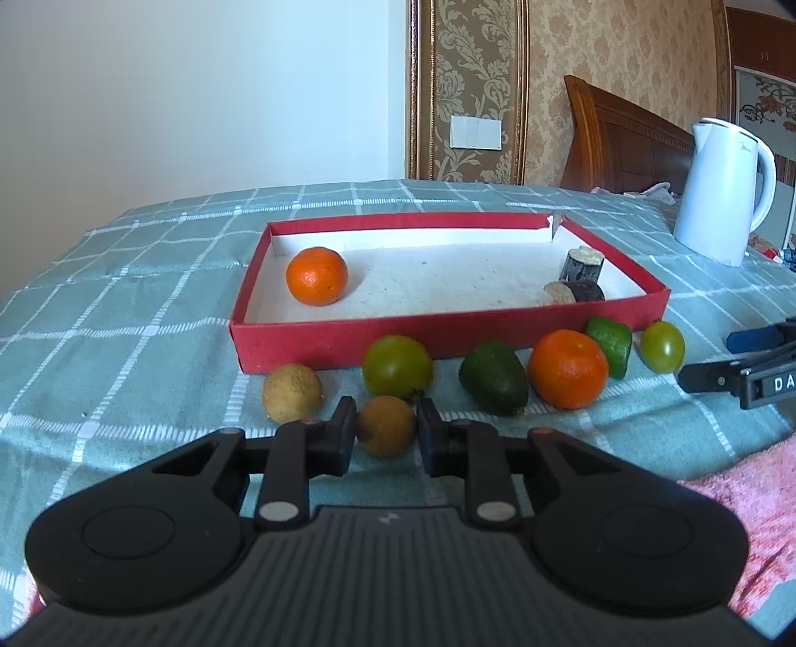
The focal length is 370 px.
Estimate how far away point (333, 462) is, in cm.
9.7
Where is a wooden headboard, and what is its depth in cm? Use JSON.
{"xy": [627, 139], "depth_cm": 110.3}
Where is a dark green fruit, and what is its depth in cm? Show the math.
Pixel: (494, 378)
Endpoints: (473, 400), (520, 362)
Span in pixels = sqrt((520 - 473)^2 + (400 - 362)^2) = 60 px
Physical span: about 3.0 cm
Distance from the camera = focal length * physical span / span in pixels = 370 * 3.0 / 60 = 18.5 cm
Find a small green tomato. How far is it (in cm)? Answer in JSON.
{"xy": [662, 345], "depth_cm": 18.8}
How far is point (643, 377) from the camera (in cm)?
19.5
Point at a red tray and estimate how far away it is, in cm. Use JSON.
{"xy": [448, 343], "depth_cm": 20.5}
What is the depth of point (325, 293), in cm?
25.0
